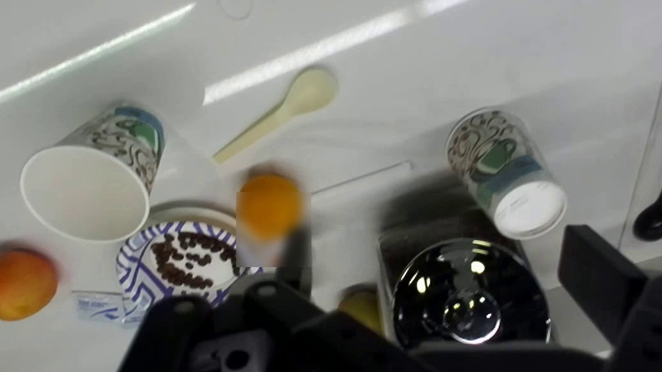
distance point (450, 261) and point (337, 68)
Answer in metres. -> 0.198 metres
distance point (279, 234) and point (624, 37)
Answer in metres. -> 0.366 metres
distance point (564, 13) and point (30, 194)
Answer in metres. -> 0.457 metres
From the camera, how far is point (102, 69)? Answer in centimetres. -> 41.7 centimetres
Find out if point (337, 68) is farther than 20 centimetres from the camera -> Yes
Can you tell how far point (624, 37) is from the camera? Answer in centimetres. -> 41.4 centimetres
